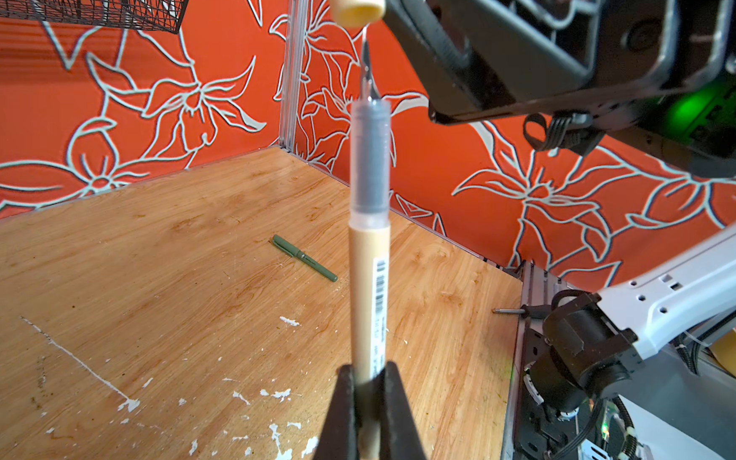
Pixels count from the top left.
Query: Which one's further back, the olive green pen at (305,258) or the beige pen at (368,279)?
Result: olive green pen
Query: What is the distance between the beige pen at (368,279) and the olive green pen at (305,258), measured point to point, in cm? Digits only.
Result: 42.4
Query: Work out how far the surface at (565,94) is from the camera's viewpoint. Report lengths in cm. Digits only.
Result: 8.9
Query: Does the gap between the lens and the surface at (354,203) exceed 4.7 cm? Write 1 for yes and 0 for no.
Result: 1
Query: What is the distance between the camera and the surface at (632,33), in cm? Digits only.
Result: 7.8
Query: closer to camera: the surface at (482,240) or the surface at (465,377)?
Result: surface at (465,377)
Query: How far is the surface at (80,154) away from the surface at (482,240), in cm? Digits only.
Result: 81.8
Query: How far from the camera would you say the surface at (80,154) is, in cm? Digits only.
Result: 46.9
